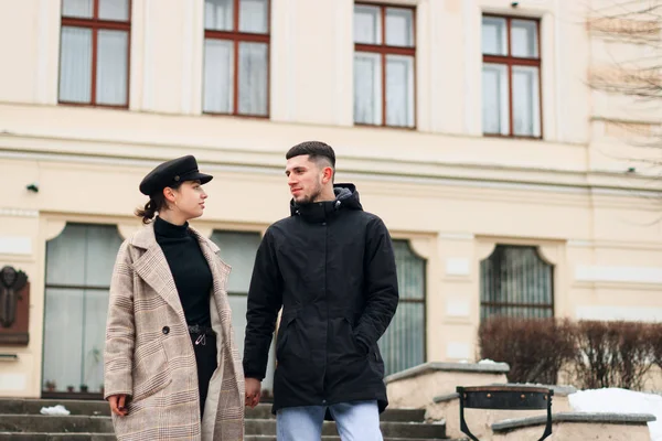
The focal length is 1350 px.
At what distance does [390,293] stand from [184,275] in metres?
0.98

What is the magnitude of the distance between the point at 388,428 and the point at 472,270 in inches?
279

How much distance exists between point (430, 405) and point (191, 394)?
7.19 meters

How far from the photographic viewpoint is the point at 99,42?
18.4m

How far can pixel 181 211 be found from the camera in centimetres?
645

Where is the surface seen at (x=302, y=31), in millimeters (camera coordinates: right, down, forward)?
(-397, -2673, 19031)

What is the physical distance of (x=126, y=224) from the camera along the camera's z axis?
18062 mm

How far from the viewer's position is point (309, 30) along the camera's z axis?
1906cm

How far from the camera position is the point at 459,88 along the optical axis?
1966 centimetres

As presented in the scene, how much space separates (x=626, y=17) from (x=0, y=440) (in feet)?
40.5

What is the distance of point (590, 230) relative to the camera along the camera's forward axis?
1973cm

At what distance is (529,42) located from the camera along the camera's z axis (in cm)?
2023

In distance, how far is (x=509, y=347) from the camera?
1484cm

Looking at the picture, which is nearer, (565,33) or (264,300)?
(264,300)

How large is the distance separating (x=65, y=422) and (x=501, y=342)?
17.1 feet

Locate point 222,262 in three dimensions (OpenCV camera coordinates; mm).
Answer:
(-526, 206, 6520)

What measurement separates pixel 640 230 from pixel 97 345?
8.00 meters

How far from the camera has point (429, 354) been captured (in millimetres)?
18875

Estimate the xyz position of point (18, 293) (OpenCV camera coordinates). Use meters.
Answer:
(-4.04, 0.95, 17.39)

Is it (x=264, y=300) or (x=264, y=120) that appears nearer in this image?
(x=264, y=300)
